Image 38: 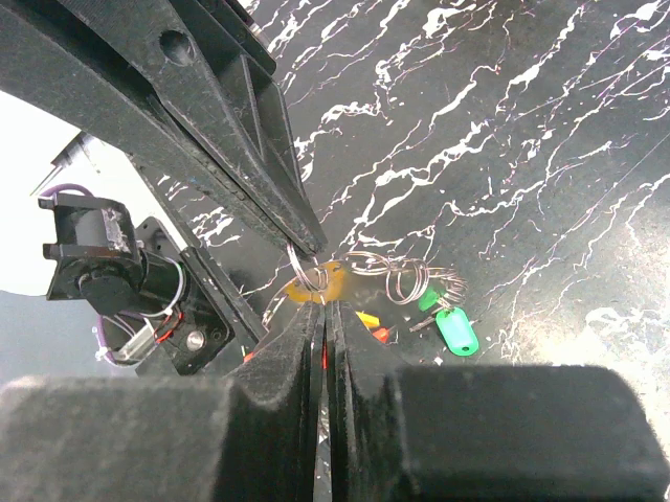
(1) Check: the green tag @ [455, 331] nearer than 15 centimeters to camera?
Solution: no
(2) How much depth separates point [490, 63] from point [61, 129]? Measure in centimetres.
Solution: about 17.7 centimeters
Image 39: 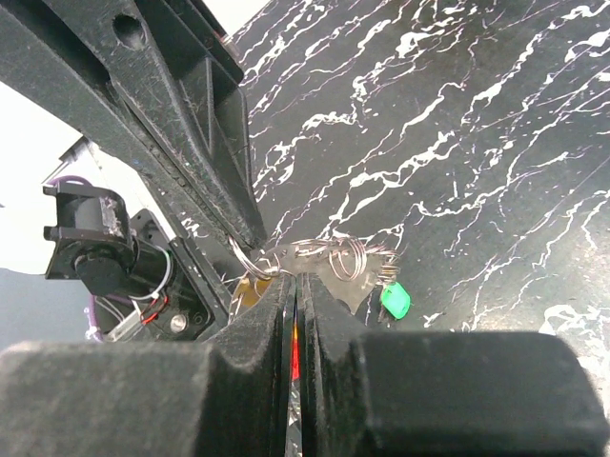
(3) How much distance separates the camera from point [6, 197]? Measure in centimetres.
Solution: about 29.7 centimeters
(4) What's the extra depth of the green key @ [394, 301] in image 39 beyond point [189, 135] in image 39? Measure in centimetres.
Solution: about 20.4 centimeters
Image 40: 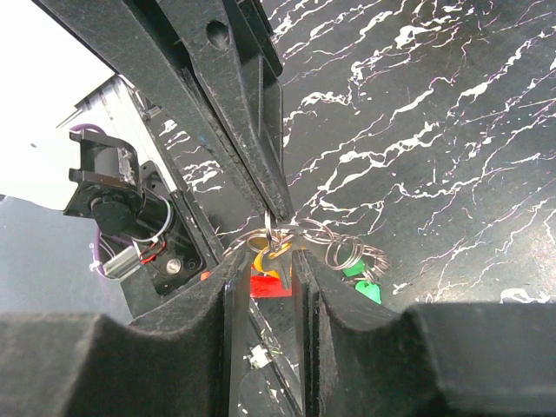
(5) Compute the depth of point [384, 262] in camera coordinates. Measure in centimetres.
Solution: about 34.6 centimeters
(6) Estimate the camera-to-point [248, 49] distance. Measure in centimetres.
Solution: about 15.6 centimeters
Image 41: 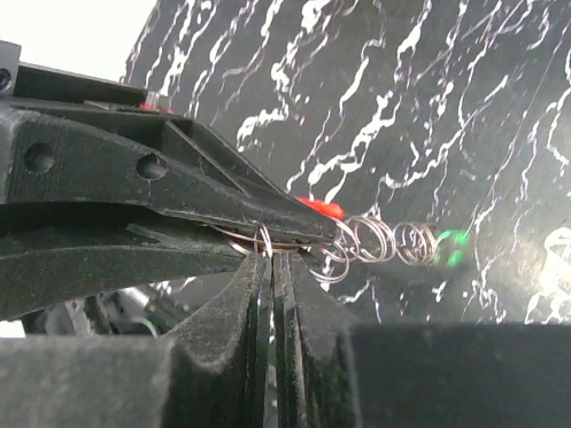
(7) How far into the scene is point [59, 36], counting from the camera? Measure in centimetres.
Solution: about 57.2 centimeters
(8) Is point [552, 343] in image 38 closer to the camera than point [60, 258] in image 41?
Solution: no
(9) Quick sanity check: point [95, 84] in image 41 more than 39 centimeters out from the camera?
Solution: no
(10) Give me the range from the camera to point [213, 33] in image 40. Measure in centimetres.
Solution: about 12.2 centimeters
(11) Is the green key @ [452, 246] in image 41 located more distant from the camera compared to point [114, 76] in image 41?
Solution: no
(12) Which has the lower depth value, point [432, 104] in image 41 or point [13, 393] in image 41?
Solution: point [13, 393] in image 41
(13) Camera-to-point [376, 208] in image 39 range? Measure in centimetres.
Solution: about 38.0 centimeters
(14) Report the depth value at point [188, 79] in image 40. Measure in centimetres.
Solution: about 13.0 centimeters
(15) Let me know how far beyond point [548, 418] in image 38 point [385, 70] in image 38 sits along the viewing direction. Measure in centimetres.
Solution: about 41.2 centimeters
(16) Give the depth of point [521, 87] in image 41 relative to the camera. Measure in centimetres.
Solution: about 38.2 centimeters
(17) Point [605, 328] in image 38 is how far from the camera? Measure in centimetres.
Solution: about 29.7 centimeters
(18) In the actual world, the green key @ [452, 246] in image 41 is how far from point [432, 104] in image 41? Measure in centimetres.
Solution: about 13.3 centimeters
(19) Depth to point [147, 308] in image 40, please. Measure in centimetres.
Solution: about 41.2 centimeters
